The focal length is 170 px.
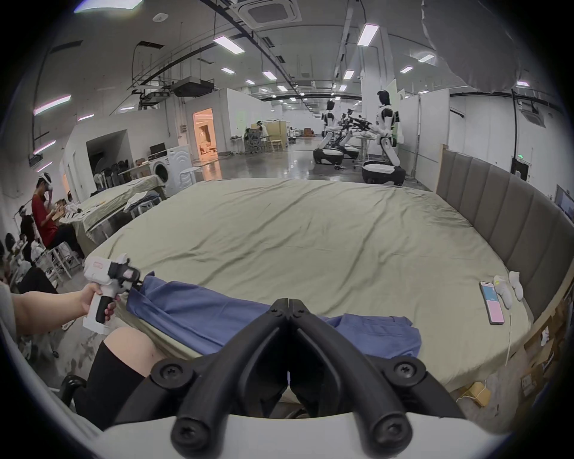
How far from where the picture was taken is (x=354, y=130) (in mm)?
4204

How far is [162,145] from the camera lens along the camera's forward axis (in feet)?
18.004

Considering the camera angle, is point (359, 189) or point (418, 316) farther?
point (359, 189)

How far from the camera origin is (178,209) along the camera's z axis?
2.791ft

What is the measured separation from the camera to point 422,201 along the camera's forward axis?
32.13 inches

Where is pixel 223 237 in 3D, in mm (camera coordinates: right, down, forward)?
(-225, 29, 581)

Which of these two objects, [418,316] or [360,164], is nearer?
[418,316]

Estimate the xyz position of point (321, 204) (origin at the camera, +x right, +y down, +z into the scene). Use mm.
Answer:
(166, -119, 788)

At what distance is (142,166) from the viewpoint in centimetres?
227.0

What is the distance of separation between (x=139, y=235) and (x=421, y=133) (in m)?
4.091

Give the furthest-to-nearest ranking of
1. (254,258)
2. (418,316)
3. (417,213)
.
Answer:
(417,213)
(254,258)
(418,316)

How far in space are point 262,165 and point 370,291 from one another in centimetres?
455.1

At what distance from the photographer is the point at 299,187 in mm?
1016

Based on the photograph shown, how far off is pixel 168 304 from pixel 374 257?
56.1cm

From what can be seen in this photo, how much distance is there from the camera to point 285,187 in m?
1.027

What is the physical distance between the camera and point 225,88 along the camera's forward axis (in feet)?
17.167

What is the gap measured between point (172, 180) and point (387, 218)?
9.863 feet

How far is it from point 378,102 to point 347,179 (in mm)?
4213

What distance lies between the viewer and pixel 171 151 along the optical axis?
216.7 centimetres

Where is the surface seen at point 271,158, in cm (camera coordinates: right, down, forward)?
(-51.7, -232.6, 526.3)

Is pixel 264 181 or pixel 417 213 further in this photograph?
pixel 264 181

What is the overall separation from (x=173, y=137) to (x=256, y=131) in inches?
153.94

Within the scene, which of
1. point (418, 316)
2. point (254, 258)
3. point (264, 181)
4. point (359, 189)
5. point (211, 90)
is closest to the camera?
point (418, 316)
